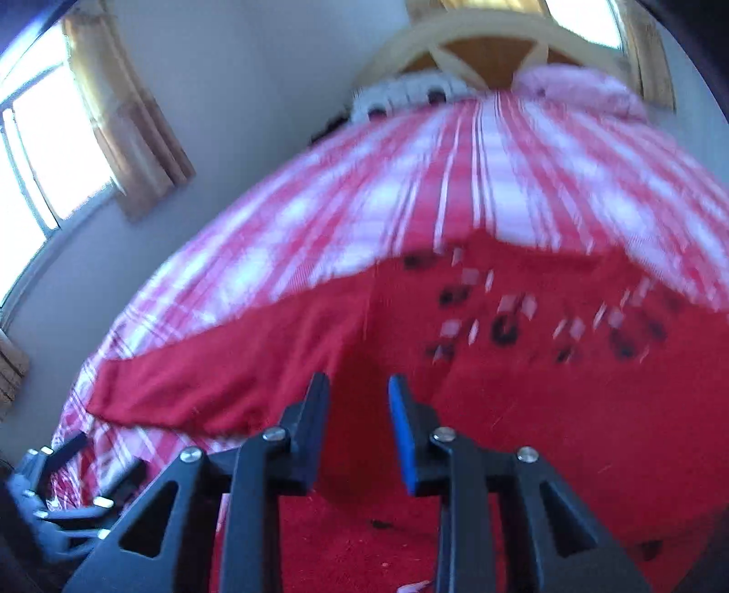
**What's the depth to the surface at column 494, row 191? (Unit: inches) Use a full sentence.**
Along the camera's viewing axis, the surface at column 494, row 191 is 10.7 inches out.

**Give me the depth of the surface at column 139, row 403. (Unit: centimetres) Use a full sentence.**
The surface at column 139, row 403 is at a depth of 19.9 centimetres.

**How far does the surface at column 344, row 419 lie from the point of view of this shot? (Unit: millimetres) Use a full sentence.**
Measured from the camera, the surface at column 344, row 419 is 141 millimetres away.

